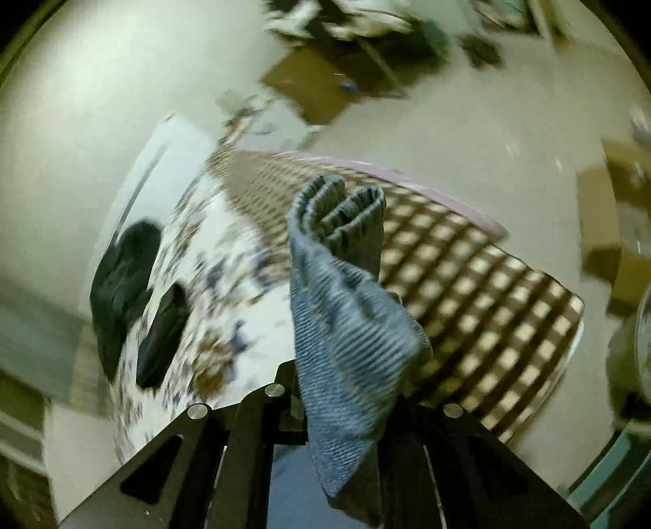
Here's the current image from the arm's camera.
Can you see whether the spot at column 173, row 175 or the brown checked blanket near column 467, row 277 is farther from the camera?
spot at column 173, row 175
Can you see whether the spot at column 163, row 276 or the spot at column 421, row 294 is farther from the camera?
spot at column 163, row 276
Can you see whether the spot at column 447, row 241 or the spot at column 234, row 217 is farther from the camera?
spot at column 234, row 217
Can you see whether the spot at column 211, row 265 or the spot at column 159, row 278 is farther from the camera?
spot at column 159, row 278
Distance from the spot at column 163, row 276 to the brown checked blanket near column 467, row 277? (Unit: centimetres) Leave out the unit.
142.5
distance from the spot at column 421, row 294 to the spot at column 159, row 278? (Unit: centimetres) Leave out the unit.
147.0
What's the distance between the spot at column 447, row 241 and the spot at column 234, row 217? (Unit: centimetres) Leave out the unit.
69.5
